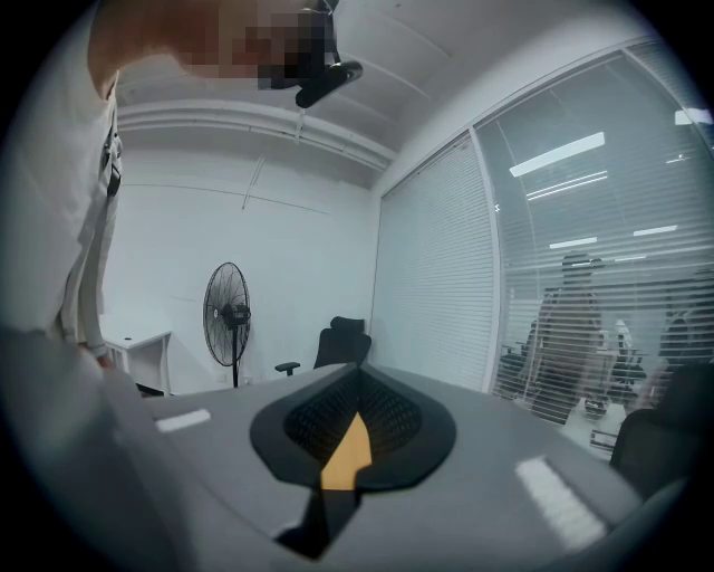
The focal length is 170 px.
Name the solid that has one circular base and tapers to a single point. A cone
i need the depth for the spot at column 329, row 130
Report lengths in meters. Use a full sentence. The image puts the spot at column 329, row 130 at a depth of 1.20m.
Estimate the real-world distance between the round caged pedestal fan @ column 228, row 317 and the spot at column 302, row 167. Report lengths in meters. Use a full sentence. The distance from the round caged pedestal fan @ column 228, row 317 to the spot at column 302, row 167 is 1.72m.
Of the round caged pedestal fan @ column 228, row 317 and the spot at column 302, row 167, which has the smaller depth? Use a full sentence. The round caged pedestal fan @ column 228, row 317 and the spot at column 302, row 167 differ in depth, and the closer of them is the round caged pedestal fan @ column 228, row 317.
Between the spot at column 498, row 350 and the spot at column 225, row 286, how much farther out is the latter, in meters? Use a full sentence. The additional distance from the camera to the spot at column 225, row 286, beyond the spot at column 498, row 350, is 0.70m.
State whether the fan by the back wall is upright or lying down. The fan is upright.
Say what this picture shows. It is a fisheye view of a white-walled office room, with a black fan, a dark office chair, a windowed partition with blinds, and a person partly in view at the left.
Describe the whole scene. A fisheye camera looks across a grey surface in the foreground, with a black textured piece and a yellowish patch in its middle, towards a white-walled room. A black fan and a dark office chair stand at the back, and a person in light clothing with a pixelated face leans in at the left. On the right, a glass partition with blinds shows ceiling lights and people.
